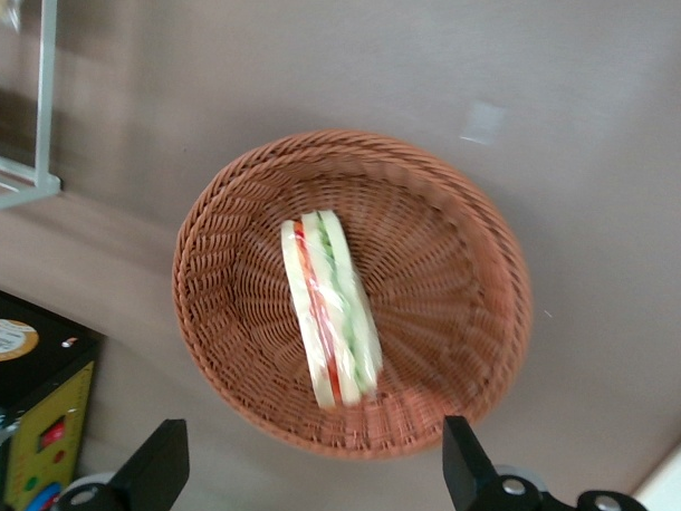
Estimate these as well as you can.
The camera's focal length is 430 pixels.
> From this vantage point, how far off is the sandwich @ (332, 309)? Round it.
32cm
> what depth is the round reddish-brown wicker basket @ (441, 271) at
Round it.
38cm
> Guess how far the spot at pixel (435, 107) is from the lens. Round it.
35cm
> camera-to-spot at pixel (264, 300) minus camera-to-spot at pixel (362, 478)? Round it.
-7cm
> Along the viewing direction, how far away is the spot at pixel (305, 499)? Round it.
51cm
